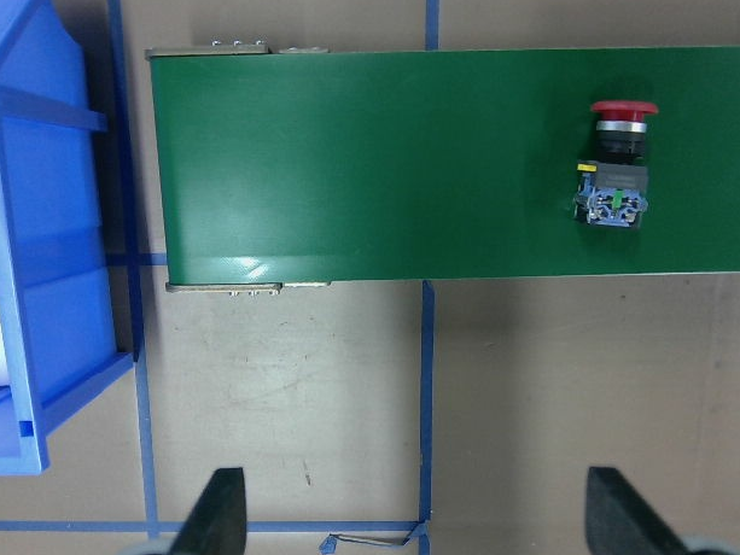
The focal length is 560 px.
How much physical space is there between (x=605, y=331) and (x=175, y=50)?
15.22 inches

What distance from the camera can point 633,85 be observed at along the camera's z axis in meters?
0.363

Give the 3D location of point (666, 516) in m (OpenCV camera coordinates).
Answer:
(0.263, 0.212, 0.490)

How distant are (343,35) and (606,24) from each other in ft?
0.658

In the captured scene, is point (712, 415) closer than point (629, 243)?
No

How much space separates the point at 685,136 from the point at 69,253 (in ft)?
1.405

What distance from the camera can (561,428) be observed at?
0.477 metres

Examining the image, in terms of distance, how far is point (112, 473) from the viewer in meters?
0.488

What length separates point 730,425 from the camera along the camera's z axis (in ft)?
1.560

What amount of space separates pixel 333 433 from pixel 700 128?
36.0 cm

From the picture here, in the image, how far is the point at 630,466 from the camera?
1.583ft

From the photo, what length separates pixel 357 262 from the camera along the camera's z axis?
15.15 inches

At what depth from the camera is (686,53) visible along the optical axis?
0.359 m

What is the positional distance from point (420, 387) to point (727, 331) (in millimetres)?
260

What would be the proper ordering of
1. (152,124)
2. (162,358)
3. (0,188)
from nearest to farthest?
1. (0,188)
2. (152,124)
3. (162,358)

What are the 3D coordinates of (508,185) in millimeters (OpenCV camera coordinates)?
(93, -62, 375)

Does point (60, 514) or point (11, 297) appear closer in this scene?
point (11, 297)

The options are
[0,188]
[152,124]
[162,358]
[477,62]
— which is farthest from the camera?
[162,358]

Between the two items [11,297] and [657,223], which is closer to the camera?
[11,297]

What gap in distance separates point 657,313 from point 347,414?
0.272 m

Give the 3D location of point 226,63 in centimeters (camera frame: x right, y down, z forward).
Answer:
(-9.3, -13.9, 36.4)

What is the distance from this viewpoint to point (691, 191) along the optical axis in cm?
37.4

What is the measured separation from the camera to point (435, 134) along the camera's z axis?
0.370m
